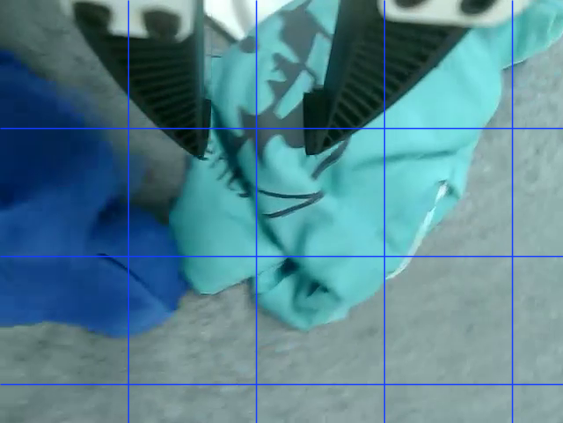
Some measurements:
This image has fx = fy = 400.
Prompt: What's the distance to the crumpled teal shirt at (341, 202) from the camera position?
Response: Around 20.6 centimetres.

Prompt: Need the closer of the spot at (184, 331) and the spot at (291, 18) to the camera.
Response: The spot at (291, 18) is closer.

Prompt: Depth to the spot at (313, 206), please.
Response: 20.9 centimetres from the camera.

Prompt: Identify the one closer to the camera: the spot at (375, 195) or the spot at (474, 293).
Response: The spot at (375, 195), by the look of it.

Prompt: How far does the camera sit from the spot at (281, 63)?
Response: That's 20.5 centimetres.

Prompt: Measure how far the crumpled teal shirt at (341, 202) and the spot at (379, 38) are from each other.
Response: I'd say 12.8 centimetres.

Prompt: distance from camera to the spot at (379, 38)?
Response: The depth is 8.3 centimetres.

